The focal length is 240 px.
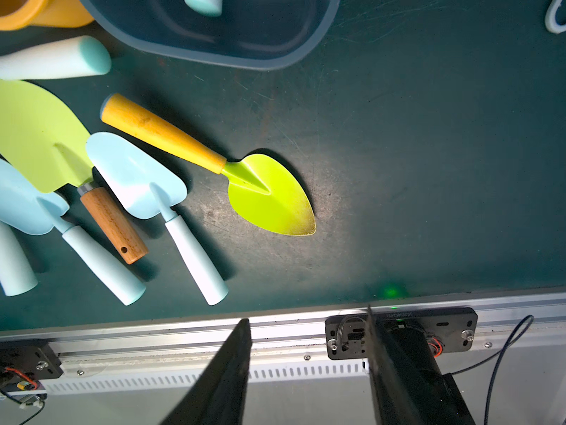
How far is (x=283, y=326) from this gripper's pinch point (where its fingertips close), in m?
0.27

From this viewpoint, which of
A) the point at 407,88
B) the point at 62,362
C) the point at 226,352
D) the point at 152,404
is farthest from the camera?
the point at 152,404

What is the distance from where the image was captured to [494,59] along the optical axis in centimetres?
18.9

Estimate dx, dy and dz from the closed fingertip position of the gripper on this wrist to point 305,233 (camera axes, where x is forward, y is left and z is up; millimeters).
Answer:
(167, -12, 25)

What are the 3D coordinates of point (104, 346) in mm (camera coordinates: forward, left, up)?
(382, 257, -180)

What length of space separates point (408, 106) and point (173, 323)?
0.39 metres

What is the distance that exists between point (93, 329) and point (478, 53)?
0.55 meters

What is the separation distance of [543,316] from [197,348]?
48.6 centimetres

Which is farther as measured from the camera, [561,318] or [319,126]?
[561,318]

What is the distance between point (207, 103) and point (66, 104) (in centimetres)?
13.4

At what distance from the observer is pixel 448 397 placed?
246 mm

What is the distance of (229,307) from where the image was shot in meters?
0.34

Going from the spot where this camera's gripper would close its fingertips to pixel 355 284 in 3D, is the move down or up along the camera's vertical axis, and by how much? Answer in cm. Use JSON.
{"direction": "down", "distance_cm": 3.9}

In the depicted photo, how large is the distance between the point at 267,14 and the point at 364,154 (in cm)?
14.3

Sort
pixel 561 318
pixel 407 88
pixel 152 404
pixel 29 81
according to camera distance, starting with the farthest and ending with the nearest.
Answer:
pixel 152 404, pixel 561 318, pixel 29 81, pixel 407 88

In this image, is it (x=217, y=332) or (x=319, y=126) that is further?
(x=217, y=332)

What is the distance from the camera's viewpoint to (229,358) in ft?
0.26

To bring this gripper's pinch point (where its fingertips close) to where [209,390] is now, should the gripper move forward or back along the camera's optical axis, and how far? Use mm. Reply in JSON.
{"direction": "back", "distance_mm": 27}

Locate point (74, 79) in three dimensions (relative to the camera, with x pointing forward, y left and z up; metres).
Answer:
(0.231, 0.190, 0.114)

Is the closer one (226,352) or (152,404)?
(226,352)

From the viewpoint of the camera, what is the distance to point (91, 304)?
350 millimetres

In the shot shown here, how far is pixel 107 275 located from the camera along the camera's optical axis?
0.961 ft

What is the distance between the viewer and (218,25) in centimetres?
19.8

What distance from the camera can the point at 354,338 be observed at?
31.7 centimetres

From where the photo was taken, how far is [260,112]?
0.23 metres

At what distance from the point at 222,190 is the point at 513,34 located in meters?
0.30

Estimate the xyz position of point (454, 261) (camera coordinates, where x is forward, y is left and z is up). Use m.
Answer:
(0.279, -0.211, -0.056)
